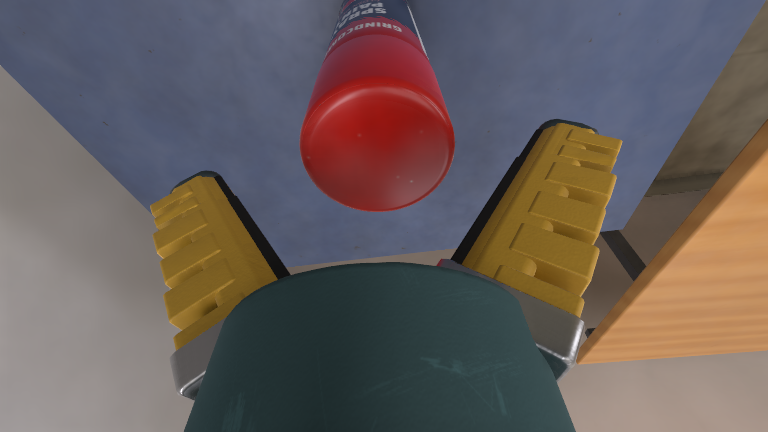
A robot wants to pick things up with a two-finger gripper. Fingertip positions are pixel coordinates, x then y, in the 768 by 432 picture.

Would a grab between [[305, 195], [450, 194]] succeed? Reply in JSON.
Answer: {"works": false, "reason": "slips"}

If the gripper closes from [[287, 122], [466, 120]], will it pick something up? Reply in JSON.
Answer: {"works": true}

